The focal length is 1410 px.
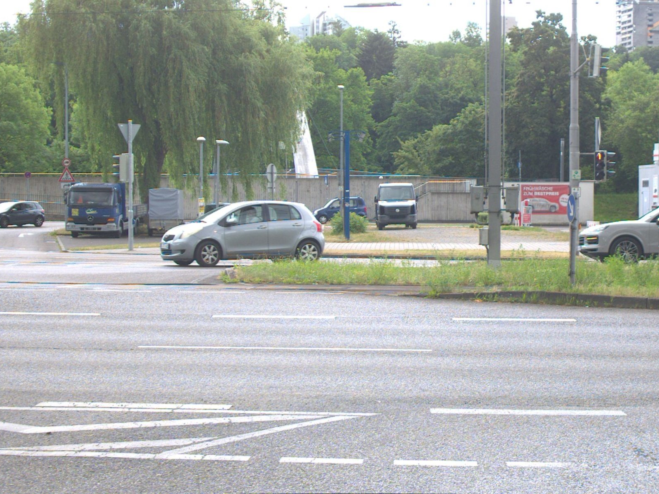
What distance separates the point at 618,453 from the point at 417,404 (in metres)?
2.43

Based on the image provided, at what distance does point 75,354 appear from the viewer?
1434 centimetres

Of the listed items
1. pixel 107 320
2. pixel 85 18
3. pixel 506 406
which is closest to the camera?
pixel 506 406

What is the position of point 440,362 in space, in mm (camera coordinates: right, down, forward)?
(1097, 1132, 13971)

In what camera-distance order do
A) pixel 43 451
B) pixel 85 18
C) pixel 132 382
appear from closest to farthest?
pixel 43 451 → pixel 132 382 → pixel 85 18

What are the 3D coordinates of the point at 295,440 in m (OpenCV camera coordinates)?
(-0.23, 1.30, 9.53)

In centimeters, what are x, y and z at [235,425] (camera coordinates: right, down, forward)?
(-67, 126, 1005)

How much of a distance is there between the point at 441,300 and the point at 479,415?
9799 millimetres

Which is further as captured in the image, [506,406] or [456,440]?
[506,406]

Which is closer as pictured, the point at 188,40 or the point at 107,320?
the point at 107,320

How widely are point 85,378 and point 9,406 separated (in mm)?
1708

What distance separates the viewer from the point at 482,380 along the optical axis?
1262cm

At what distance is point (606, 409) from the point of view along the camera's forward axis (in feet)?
36.2

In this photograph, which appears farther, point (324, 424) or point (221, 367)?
point (221, 367)

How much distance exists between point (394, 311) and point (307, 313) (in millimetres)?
1218

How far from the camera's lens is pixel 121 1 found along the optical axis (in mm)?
68438

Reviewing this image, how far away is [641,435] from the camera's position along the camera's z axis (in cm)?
989

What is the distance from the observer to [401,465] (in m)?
8.67

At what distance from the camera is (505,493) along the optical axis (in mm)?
7820

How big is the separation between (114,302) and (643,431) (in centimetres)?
1126

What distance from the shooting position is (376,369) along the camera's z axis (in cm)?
1341

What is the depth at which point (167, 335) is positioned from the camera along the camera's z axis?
1604 cm

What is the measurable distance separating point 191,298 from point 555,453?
12179 mm
